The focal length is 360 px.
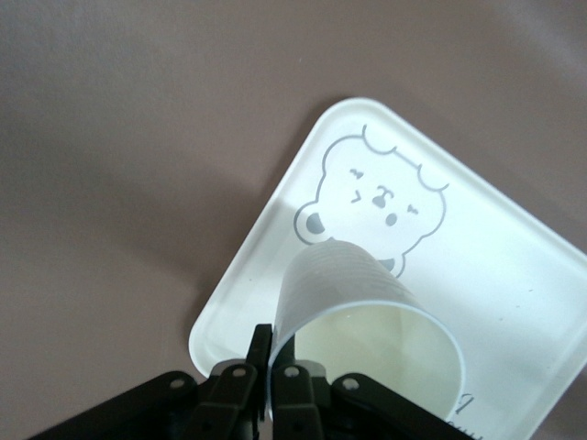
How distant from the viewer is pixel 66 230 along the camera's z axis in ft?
0.736

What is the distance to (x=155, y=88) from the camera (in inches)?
8.49

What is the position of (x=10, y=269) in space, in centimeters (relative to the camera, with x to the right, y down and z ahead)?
(-18.2, 2.9, 22.4)

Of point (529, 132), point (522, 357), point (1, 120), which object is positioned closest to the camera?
point (1, 120)

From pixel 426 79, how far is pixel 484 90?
45mm

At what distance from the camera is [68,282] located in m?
0.231

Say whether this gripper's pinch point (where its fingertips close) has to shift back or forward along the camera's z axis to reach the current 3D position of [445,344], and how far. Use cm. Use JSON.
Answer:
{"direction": "back", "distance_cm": 2.6}

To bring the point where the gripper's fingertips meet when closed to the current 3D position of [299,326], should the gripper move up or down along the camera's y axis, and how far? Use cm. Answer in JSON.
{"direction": "up", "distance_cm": 2.7}

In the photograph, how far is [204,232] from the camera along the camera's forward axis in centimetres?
23.8

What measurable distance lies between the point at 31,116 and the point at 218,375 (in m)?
0.194

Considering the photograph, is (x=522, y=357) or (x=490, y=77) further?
(x=522, y=357)

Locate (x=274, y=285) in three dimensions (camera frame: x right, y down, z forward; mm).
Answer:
(-15, 43, 249)

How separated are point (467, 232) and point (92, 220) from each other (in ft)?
0.859

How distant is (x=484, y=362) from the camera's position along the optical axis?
295mm

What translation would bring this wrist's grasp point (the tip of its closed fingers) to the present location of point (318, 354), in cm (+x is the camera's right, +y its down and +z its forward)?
(2.2, 0.7, 2.5)

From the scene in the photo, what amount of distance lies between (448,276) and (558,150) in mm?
126

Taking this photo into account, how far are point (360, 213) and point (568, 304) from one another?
0.201 m

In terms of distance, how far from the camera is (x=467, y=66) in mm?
243

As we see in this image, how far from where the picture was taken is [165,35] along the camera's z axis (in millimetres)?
211

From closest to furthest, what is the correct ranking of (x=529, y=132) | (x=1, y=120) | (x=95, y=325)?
(x=1, y=120) < (x=95, y=325) < (x=529, y=132)

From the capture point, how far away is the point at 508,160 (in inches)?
10.32

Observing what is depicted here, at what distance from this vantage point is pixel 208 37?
214 mm

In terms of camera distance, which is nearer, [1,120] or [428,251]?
[1,120]

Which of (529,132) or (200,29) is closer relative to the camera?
(200,29)

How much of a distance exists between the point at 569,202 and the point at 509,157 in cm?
6.7

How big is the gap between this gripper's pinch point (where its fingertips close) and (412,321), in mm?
68

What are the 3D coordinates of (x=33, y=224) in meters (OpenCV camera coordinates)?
(-0.165, 0.000, 0.221)
